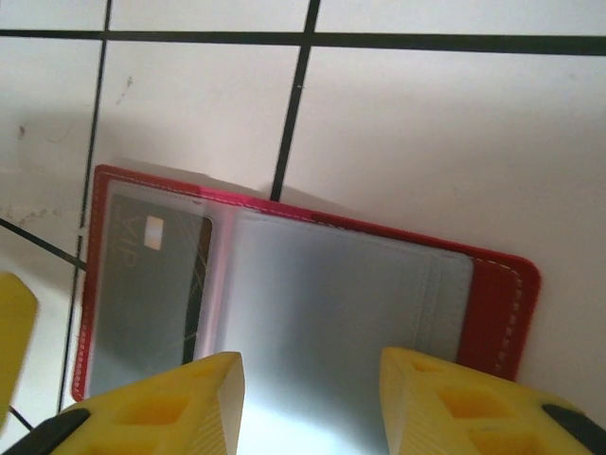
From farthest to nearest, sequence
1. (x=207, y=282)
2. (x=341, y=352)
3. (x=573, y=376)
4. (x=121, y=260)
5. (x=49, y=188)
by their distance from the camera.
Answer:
1. (x=49, y=188)
2. (x=121, y=260)
3. (x=207, y=282)
4. (x=341, y=352)
5. (x=573, y=376)

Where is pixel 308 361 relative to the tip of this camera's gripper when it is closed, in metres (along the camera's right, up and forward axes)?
(0.000, -0.003, 0.013)

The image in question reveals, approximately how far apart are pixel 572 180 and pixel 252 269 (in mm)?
84

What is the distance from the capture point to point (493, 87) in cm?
8.6

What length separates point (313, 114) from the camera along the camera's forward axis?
109mm

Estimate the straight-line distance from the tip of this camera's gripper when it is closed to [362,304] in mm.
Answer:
21

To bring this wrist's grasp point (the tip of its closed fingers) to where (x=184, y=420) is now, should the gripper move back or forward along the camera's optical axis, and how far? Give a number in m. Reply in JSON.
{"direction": "back", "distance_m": 0.032}

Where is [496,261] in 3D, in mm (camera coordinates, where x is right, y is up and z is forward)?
(45, -7, 86)

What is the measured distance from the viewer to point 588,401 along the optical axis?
0.08m

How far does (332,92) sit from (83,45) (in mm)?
127

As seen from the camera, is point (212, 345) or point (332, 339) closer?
point (332, 339)

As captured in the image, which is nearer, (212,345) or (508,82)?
(508,82)

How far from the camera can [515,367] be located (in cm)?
8.4

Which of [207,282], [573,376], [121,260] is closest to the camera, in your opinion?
[573,376]

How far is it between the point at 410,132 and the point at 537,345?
5.8 centimetres

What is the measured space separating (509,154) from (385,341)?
54 mm

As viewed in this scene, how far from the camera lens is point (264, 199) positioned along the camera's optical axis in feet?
0.39

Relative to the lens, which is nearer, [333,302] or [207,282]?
[333,302]

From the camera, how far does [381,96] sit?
0.10 meters

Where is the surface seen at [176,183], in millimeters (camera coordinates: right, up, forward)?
(-45, 17, 133)

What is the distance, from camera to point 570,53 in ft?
0.26

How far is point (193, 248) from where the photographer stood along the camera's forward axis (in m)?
0.13

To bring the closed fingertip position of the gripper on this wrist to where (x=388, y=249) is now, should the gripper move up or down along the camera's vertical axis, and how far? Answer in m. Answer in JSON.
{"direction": "up", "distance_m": 0.030}

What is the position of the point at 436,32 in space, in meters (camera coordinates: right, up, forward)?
(0.033, 0.049, 0.091)

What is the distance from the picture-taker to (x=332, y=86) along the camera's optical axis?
0.10 meters

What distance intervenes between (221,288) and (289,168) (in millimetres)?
44
